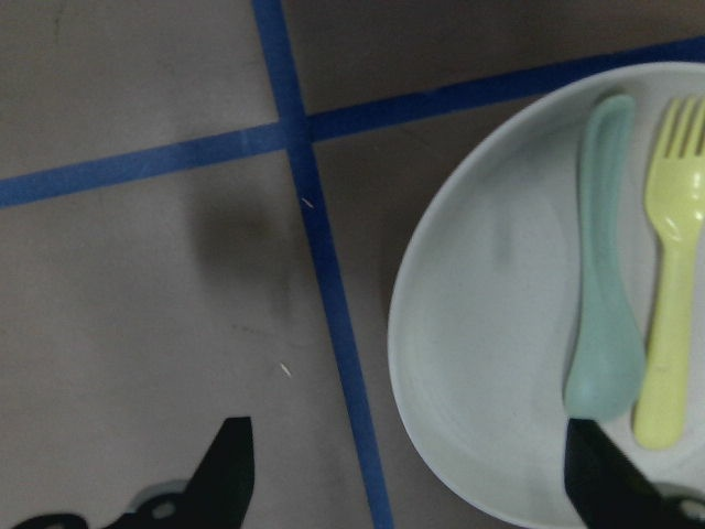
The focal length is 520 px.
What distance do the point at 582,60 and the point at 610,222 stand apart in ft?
0.20

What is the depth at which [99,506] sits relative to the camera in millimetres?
238

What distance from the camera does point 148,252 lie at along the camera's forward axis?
0.20 m

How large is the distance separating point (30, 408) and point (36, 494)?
0.151 feet

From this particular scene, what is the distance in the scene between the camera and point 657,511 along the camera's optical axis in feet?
0.31

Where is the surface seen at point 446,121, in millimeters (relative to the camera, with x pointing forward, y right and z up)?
(195, 32, 53)

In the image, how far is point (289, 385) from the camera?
22.8 cm

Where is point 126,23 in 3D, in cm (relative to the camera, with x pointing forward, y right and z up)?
(17.3, -7.9, 8.1)

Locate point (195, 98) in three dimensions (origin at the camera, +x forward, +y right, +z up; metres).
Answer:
(0.184, -0.059, 0.059)

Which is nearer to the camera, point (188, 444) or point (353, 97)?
point (353, 97)

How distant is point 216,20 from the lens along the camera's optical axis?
0.18 metres

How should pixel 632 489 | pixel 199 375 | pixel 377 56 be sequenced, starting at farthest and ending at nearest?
pixel 199 375 → pixel 377 56 → pixel 632 489

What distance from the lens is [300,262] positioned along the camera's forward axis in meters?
0.21

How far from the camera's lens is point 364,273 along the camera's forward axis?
214mm

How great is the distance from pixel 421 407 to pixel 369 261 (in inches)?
2.66

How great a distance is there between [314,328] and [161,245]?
7.0cm

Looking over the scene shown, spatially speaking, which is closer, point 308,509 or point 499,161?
point 499,161

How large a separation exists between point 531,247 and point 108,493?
21.8cm

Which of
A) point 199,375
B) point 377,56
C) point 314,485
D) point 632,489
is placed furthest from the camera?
point 314,485

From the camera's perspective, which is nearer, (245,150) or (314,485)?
(245,150)

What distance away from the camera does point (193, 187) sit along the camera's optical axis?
194 mm

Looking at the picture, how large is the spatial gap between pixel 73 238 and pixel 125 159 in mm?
38

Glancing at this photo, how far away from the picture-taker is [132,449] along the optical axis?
0.754 ft
